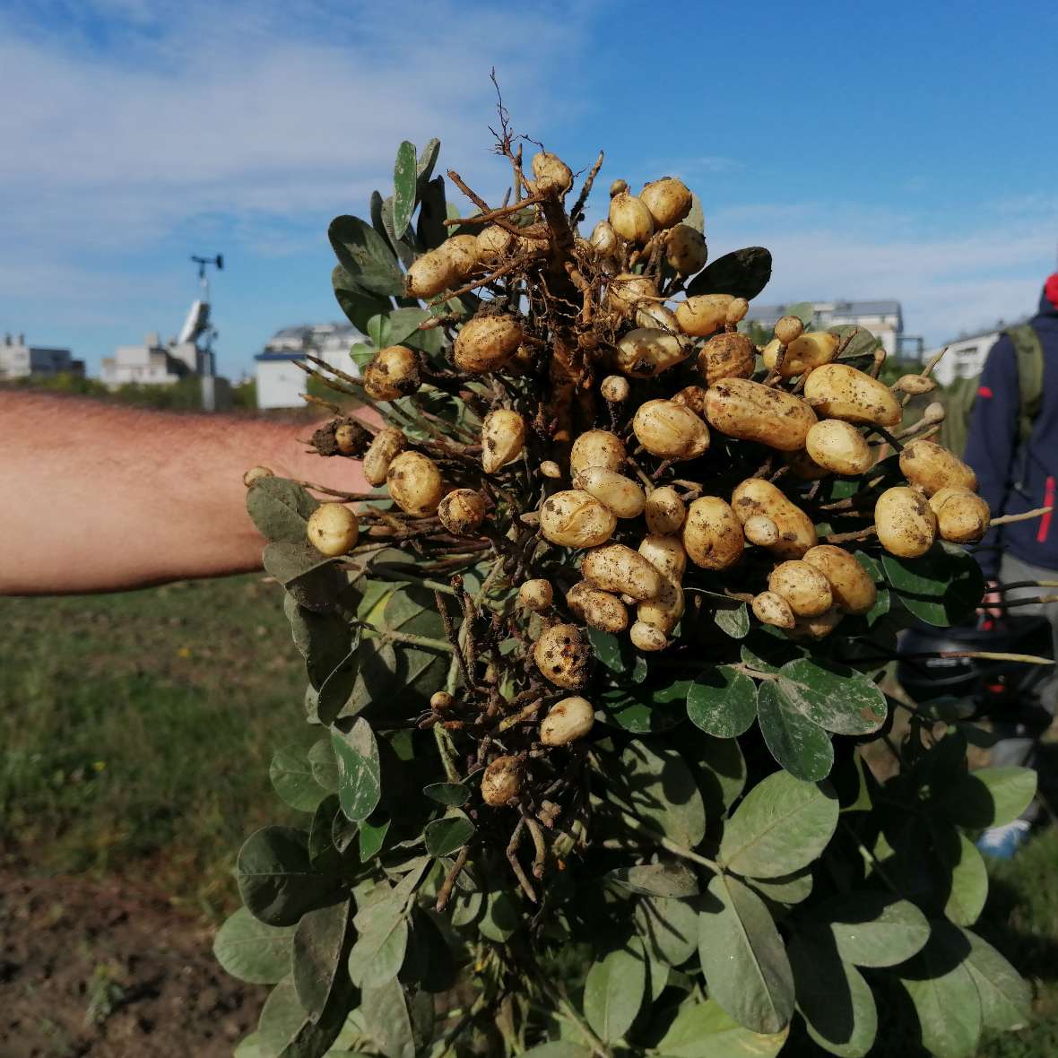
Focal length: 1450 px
(1) Does the backpack strap at (x=1027, y=376) surpass 0.1 feet in width? Return a boolean.
Solution: true
(2) distance from camera to the backpack strap at (x=1027, y=376) in feet?
Solution: The camera is 14.0 feet from the backpack strap at (x=1027, y=376).
